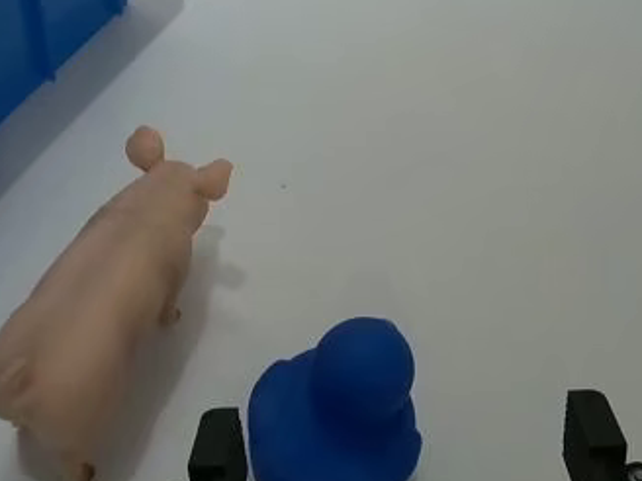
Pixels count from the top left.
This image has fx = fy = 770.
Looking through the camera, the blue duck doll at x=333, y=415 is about 0.186 metres away.
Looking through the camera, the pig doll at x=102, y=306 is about 0.181 metres away.
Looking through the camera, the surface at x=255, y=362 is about 0.233 metres away.
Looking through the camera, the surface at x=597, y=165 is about 0.316 metres away.
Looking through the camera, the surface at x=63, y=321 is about 0.175 metres away.
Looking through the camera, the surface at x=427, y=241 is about 0.274 metres away.
